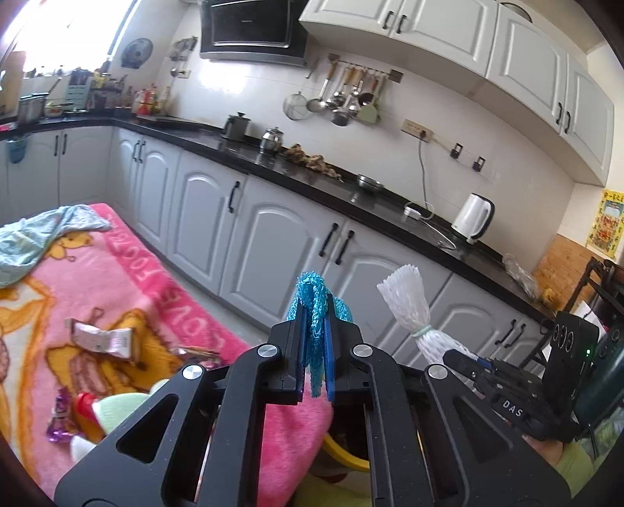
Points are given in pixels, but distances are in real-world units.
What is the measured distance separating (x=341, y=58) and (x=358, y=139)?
0.527 meters

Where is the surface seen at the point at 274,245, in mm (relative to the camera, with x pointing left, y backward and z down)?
(139, -880, -12)

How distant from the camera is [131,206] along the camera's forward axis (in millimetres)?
1162

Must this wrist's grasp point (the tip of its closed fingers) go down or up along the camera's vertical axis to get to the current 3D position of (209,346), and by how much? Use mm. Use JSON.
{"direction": "down", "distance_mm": 118}

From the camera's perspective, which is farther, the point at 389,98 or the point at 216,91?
the point at 216,91

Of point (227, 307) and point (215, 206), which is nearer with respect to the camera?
point (215, 206)

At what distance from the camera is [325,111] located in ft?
3.895

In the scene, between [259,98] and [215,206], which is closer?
[215,206]

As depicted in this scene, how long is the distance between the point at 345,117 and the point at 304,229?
0.763 meters

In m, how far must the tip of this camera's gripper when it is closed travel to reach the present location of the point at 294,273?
0.762

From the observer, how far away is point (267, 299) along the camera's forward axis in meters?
0.974

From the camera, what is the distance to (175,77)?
4.620 feet

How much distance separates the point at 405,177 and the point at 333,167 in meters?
0.391

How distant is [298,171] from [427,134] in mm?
727

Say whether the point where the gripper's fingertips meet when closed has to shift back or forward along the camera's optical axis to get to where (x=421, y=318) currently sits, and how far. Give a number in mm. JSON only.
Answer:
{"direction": "forward", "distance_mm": 91}

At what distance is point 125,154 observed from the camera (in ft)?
3.500

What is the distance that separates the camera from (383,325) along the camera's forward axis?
82.8cm

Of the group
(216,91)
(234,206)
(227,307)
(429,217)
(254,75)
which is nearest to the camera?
(234,206)

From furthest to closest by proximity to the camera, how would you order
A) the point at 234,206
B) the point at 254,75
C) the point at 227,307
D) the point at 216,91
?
the point at 216,91 > the point at 254,75 > the point at 227,307 > the point at 234,206

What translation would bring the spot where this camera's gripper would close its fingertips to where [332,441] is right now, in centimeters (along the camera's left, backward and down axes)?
(-3.2, -16.4, 27.7)

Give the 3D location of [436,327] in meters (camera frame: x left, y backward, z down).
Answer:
(-0.453, -0.758, 0.290)

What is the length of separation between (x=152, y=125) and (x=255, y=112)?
64.5cm

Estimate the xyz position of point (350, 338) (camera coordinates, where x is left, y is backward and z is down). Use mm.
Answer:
(-15, -86, 34)

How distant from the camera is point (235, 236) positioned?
931 millimetres

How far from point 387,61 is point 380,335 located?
1361 mm

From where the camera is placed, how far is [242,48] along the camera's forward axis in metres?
1.099

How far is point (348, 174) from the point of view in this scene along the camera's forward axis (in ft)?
3.977
